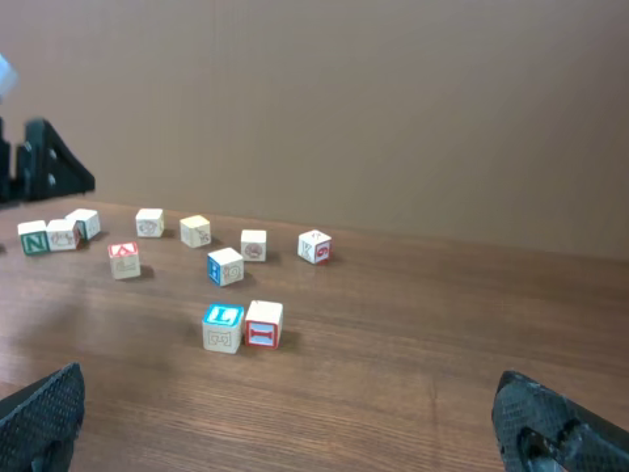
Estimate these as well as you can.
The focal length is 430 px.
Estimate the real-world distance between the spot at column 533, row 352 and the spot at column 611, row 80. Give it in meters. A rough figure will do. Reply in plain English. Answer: The direct distance between the spot at column 533, row 352 and the spot at column 611, row 80 works out to 0.34 m.
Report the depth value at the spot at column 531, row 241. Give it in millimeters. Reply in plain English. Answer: The spot at column 531, row 241 sits 615 mm from the camera.
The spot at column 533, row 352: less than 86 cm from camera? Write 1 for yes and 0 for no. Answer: 1
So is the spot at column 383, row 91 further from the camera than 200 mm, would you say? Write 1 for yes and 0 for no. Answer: 1
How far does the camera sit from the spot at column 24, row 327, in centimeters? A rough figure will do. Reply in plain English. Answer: The distance from the camera to the spot at column 24, row 327 is 38 cm.
